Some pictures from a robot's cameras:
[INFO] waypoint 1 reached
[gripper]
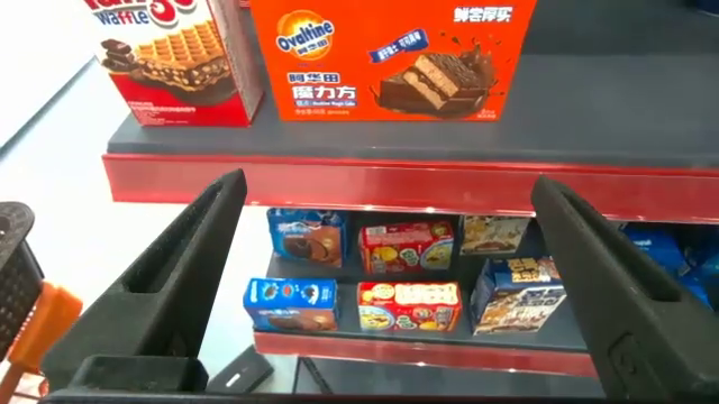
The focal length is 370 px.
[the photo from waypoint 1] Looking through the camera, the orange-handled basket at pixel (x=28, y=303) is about 33 cm away.
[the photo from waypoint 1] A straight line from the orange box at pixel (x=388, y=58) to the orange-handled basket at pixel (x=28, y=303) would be 37 cm long.
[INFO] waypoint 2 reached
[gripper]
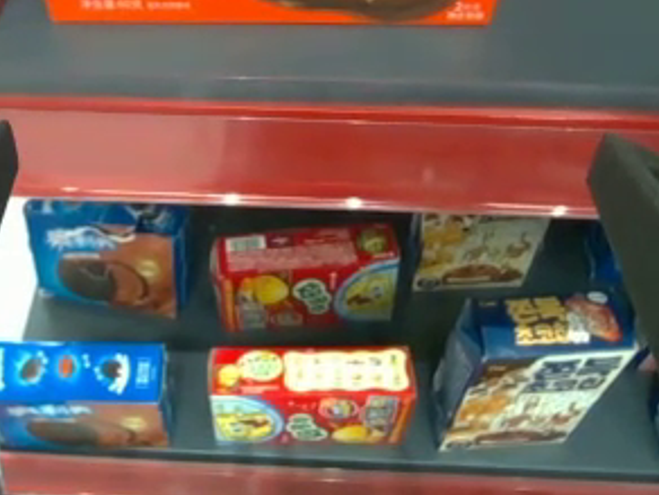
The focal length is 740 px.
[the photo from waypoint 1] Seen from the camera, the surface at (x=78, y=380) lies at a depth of 6 cm.
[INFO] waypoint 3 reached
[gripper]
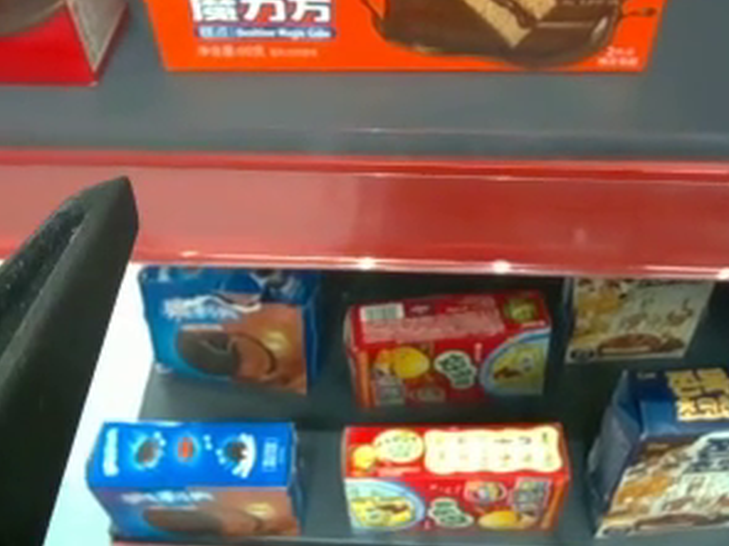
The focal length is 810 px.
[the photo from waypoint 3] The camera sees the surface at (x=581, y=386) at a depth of 61 cm.
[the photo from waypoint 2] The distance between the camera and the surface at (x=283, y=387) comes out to 53 cm.
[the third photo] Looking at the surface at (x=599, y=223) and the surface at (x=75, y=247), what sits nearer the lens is the surface at (x=75, y=247).
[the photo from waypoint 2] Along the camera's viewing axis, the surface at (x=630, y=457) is 59 cm out.
